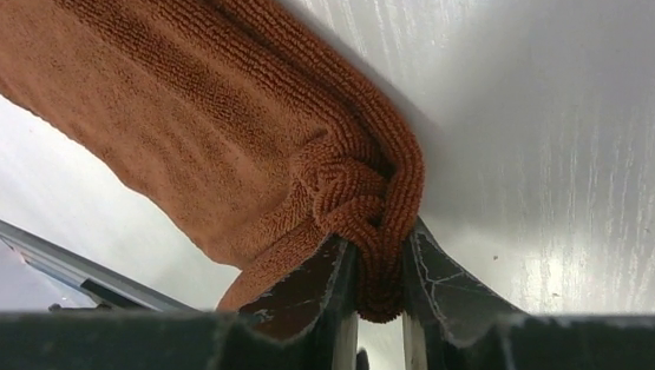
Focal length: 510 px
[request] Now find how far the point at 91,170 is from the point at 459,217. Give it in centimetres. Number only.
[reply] 23.6
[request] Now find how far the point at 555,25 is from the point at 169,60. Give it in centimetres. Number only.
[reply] 11.0
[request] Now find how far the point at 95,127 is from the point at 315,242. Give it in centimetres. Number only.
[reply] 11.7
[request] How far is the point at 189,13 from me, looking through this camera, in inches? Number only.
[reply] 5.4
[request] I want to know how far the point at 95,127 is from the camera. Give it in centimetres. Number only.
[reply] 22.2
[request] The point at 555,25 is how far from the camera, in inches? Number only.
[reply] 3.5
